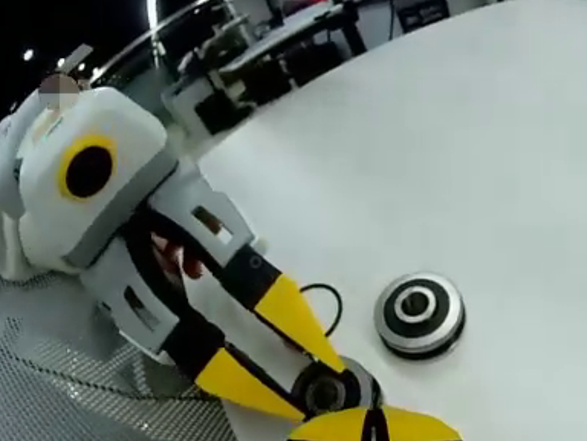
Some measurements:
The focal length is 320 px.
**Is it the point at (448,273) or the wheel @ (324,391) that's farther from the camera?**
The point at (448,273)

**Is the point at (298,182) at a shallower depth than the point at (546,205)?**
No

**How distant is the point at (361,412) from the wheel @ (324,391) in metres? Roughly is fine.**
0.04 m

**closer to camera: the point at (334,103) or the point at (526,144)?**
The point at (526,144)

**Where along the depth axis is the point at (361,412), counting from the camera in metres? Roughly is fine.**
0.09 m

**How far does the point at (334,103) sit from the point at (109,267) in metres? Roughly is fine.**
0.38 m

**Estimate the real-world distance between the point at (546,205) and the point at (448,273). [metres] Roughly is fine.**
0.08 m

